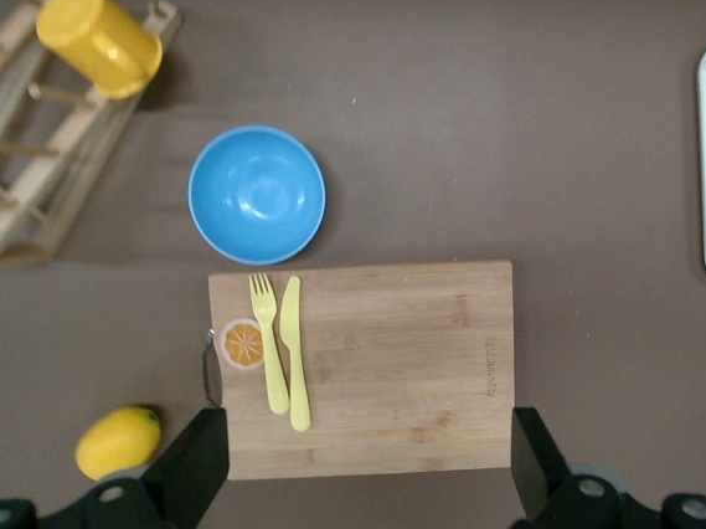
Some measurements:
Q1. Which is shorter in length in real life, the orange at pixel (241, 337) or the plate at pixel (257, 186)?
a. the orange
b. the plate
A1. a

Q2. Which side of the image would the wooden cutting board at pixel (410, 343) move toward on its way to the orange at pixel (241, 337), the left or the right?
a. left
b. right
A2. a

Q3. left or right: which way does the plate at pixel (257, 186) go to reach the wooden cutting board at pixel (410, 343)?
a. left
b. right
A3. b

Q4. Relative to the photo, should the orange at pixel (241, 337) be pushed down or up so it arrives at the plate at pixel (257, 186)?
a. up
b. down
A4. a

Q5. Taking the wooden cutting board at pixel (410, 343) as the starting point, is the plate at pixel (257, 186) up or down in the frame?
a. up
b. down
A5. a

